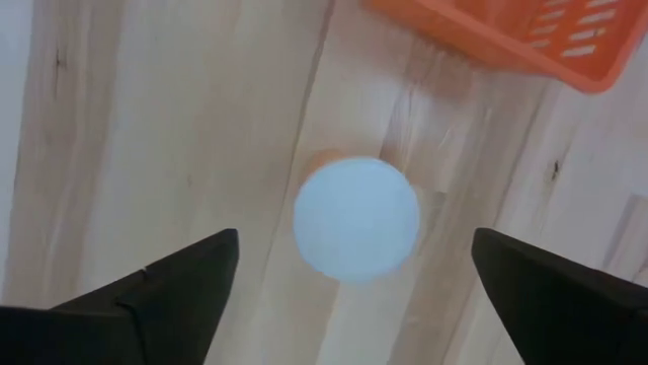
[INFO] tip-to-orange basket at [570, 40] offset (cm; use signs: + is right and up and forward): 9.2, 6.4, 5.3
